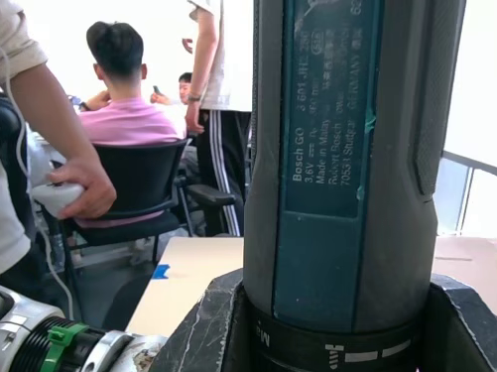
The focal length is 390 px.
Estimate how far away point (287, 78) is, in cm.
6.2
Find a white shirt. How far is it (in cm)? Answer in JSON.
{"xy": [7, 242], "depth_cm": 60.1}
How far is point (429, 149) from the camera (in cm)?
6.4
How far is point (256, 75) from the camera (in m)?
0.064
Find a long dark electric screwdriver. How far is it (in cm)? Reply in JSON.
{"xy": [355, 73], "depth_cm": 5.9}
